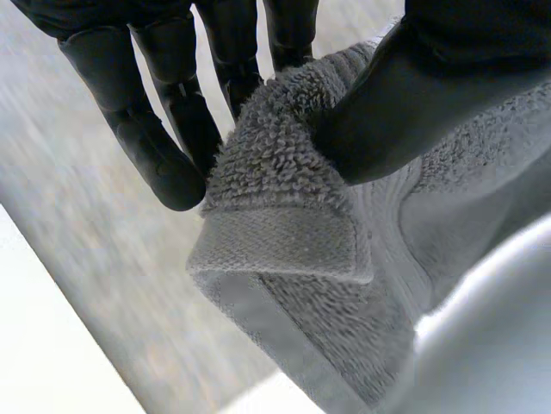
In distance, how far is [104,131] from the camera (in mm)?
549

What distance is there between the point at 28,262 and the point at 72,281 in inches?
2.70

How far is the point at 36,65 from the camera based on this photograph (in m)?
0.541

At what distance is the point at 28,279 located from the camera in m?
0.500

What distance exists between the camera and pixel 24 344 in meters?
0.430

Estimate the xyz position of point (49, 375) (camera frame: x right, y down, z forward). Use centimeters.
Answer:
(-28.4, 20.8, 42.0)

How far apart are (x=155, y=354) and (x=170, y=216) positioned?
0.756 feet

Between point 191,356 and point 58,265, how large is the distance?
0.262 meters

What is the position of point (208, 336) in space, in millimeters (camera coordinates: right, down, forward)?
(-113, 212, 562)

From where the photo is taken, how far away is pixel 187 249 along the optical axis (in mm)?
559

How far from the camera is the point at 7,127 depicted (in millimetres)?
537

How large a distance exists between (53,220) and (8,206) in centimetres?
7.3

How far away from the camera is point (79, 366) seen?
1.538 ft

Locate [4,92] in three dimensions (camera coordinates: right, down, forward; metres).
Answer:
(-0.435, -0.187, 0.537)

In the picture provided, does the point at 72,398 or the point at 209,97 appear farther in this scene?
the point at 209,97

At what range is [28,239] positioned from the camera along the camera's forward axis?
53.8 cm

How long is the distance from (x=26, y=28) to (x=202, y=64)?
0.933ft

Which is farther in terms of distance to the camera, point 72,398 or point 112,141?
point 112,141

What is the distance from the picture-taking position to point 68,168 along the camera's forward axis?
544 millimetres

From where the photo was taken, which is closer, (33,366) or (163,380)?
(33,366)

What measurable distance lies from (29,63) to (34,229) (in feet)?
0.880
